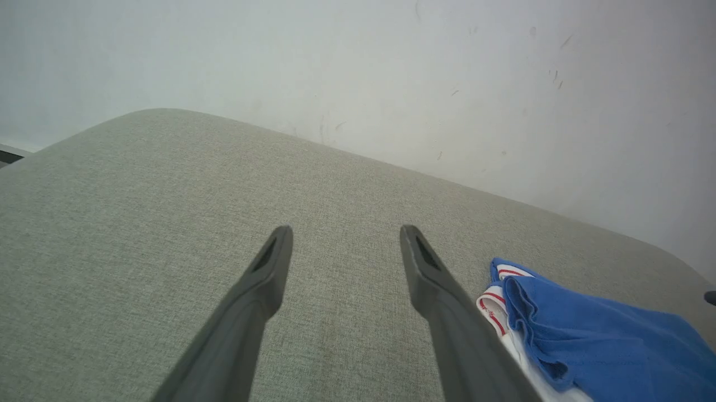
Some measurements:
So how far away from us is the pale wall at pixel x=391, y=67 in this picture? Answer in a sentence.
From the viewpoint of this photo, the pale wall at pixel x=391, y=67 is 0.516m away.
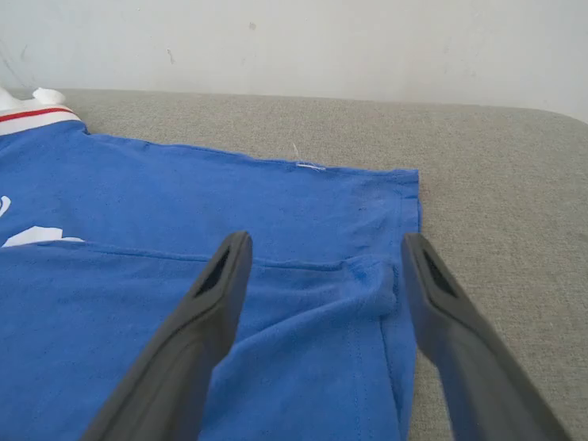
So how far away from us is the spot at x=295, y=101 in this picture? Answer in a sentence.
From the viewpoint of this photo, the spot at x=295, y=101 is 0.449m away.
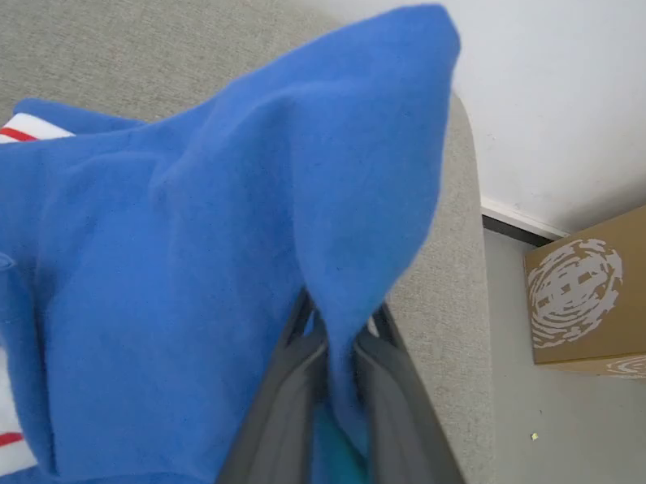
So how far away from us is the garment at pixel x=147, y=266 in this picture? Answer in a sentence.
From the viewpoint of this photo, the garment at pixel x=147, y=266 is 0.137m away.
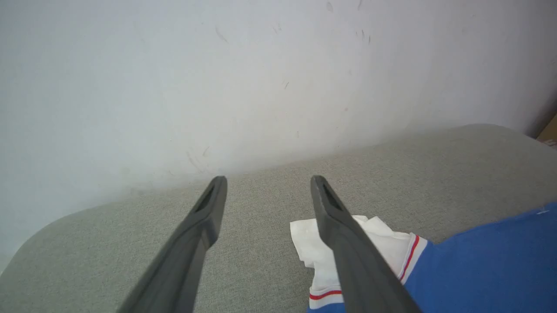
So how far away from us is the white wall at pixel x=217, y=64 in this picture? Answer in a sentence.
From the viewpoint of this photo, the white wall at pixel x=217, y=64 is 0.392m away.
